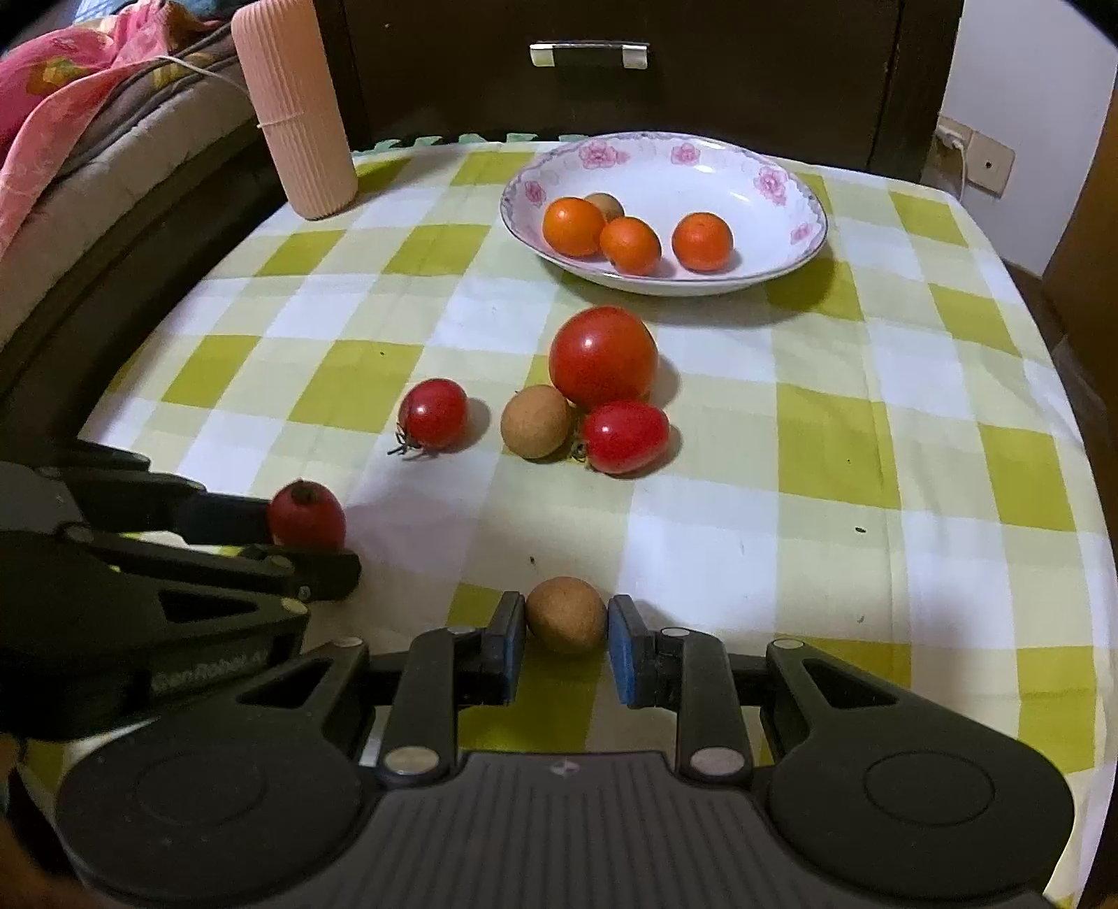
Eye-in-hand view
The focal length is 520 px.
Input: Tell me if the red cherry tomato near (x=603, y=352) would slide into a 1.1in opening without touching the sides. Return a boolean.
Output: False
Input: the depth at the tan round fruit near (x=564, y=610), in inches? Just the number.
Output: 5
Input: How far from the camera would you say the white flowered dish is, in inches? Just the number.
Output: 12
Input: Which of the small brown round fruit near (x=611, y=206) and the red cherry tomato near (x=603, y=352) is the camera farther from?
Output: small brown round fruit
